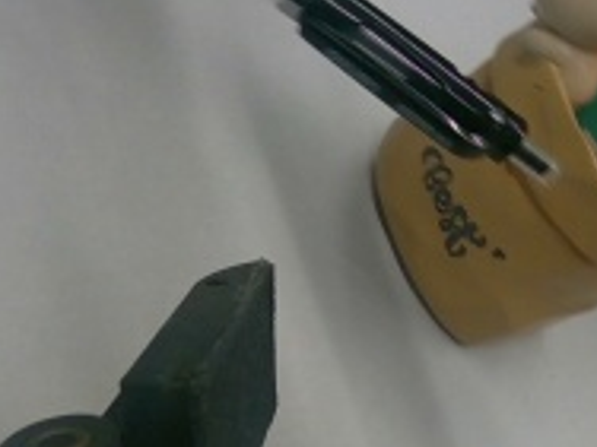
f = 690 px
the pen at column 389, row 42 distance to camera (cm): 13.2
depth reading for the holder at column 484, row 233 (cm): 17.8
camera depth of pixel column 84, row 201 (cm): 17.7
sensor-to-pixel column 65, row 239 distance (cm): 17.0
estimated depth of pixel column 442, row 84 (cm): 13.4
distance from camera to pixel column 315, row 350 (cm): 18.4
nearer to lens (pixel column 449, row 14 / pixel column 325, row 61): pixel column 325, row 61
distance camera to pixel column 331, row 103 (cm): 23.3
